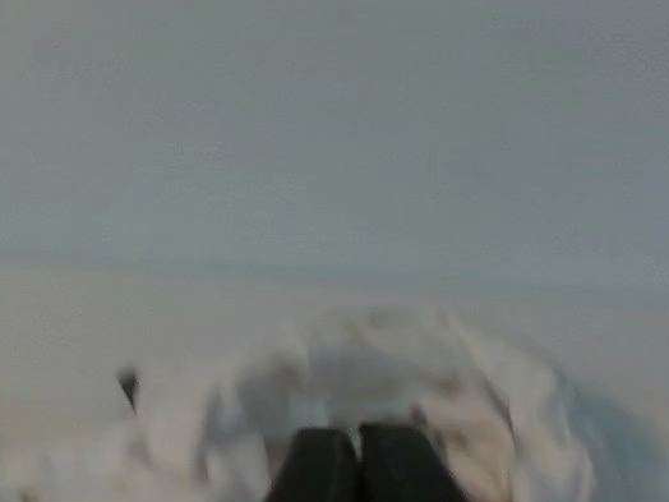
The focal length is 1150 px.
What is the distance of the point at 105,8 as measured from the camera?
516 millimetres

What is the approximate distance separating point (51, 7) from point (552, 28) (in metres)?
0.224

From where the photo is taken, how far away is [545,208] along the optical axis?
1.803ft

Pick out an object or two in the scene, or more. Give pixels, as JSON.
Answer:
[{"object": "bag", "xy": [626, 498]}]

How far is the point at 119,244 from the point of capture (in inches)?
22.67

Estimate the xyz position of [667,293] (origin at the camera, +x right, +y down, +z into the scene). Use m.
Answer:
(0.161, 0.020, 0.570)

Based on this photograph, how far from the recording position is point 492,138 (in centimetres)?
53.3

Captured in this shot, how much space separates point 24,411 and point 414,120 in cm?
21.4

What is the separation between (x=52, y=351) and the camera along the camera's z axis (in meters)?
0.503

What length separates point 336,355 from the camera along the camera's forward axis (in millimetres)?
474

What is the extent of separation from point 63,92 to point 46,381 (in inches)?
5.50

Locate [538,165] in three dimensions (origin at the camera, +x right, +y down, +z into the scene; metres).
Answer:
(0.094, -0.040, 0.538)

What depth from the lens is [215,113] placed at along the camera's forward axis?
536 mm

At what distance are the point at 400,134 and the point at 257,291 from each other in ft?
0.341

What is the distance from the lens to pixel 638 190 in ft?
1.776
